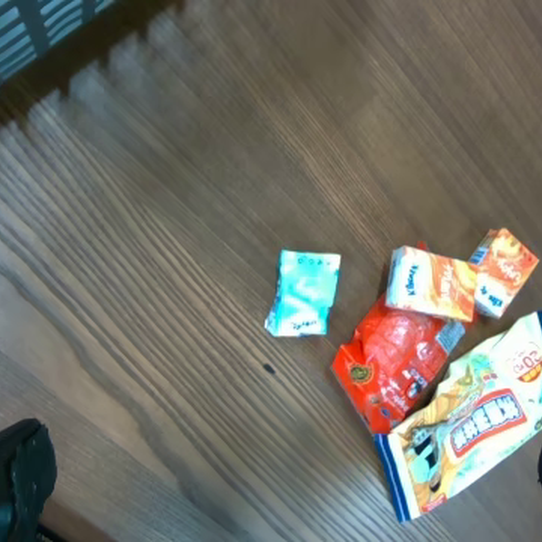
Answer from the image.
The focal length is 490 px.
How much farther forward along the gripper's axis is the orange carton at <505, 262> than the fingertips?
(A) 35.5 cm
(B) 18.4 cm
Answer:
(A)
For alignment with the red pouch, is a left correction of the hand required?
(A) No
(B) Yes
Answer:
(A)
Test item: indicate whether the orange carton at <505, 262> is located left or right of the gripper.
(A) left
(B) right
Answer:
(B)
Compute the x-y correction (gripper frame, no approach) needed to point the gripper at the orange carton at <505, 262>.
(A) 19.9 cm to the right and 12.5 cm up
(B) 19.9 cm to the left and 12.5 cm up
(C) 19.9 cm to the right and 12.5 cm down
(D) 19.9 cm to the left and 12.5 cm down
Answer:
(C)
